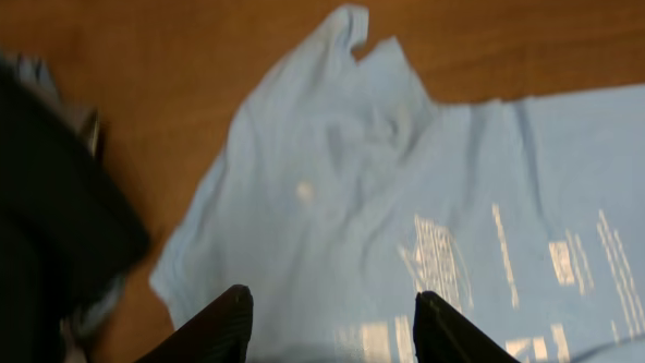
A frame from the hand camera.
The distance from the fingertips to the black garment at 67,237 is 20.0 cm.
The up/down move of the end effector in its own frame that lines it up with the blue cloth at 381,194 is 9.2 cm down.
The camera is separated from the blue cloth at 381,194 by 34.2 cm.
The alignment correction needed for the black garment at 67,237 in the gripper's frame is 16.3 cm to the left and 5.3 cm down.
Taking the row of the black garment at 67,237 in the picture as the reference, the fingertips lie below it.
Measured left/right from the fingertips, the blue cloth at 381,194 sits 4.4 cm to the right.
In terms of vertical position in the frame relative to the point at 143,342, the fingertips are further up.
